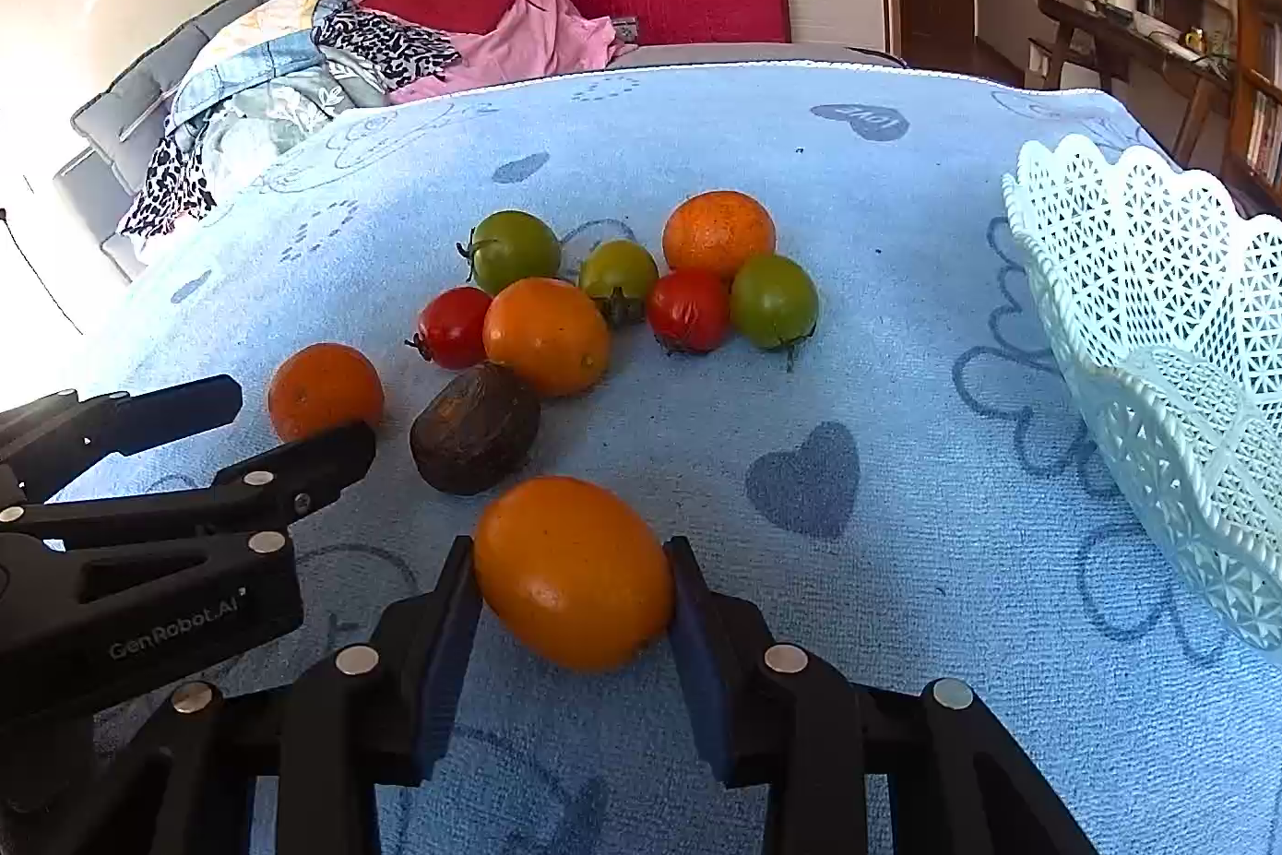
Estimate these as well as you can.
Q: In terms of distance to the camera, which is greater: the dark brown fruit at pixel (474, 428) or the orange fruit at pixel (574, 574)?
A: dark brown fruit
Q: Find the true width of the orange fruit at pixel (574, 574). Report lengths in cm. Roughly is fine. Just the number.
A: 4
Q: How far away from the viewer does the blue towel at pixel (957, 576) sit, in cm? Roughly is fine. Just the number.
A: 11
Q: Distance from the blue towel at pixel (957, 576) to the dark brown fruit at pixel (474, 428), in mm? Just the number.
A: 129
